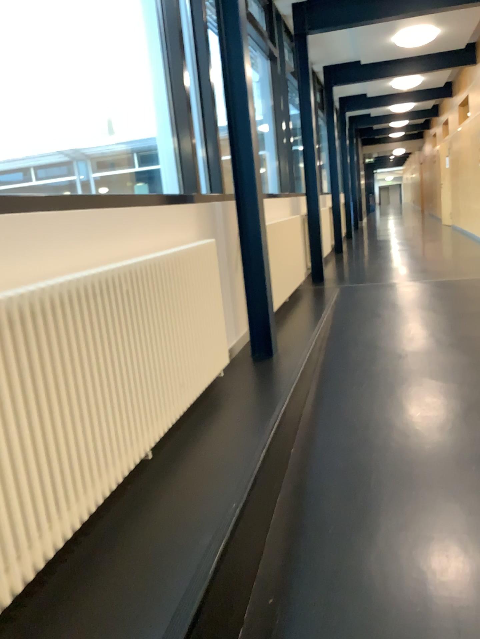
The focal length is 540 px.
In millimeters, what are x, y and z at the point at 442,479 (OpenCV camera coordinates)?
(921, 756, 2424)

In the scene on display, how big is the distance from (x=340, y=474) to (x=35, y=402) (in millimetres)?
1610

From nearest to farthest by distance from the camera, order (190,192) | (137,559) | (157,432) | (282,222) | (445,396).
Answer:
(137,559) < (157,432) < (445,396) < (190,192) < (282,222)

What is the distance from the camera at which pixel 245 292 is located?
3.59 meters

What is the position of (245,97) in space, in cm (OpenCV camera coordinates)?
(4, -134, 333)

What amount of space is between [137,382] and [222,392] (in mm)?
1013

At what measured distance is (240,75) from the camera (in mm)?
3277

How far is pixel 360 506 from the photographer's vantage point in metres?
2.31

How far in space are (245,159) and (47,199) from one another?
74.3 inches

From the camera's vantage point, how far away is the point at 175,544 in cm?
165

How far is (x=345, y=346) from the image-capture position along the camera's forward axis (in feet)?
13.6

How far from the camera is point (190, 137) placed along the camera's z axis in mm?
3426

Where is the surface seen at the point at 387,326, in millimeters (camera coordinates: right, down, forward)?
(1250, 122, 4508)

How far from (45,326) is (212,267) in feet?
5.08

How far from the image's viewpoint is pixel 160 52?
3074mm

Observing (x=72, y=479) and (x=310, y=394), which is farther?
(x=310, y=394)

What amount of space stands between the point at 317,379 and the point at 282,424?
39.3 inches

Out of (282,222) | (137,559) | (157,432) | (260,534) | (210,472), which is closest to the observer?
(137,559)

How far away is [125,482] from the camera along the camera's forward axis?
2092 millimetres

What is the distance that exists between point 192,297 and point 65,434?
1.22m

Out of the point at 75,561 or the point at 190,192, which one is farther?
the point at 190,192

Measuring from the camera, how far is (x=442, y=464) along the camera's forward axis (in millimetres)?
2537

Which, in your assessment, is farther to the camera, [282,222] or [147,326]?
[282,222]
